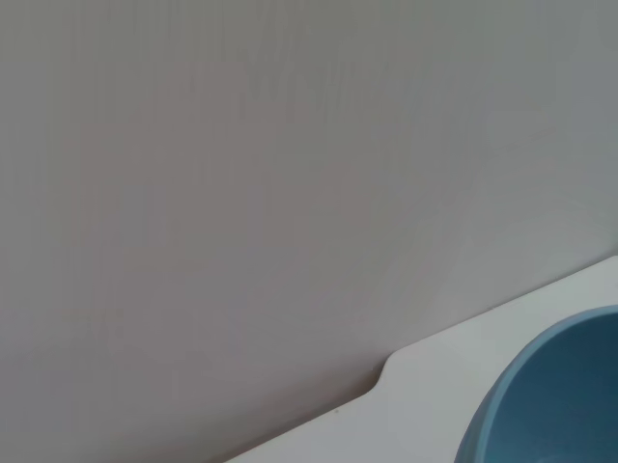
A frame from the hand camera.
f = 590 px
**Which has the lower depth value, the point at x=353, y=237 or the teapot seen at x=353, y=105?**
Not visible.

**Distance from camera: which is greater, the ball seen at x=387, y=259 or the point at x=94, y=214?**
Can't see any ball.

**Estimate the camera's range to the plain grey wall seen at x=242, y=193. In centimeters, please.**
30.2

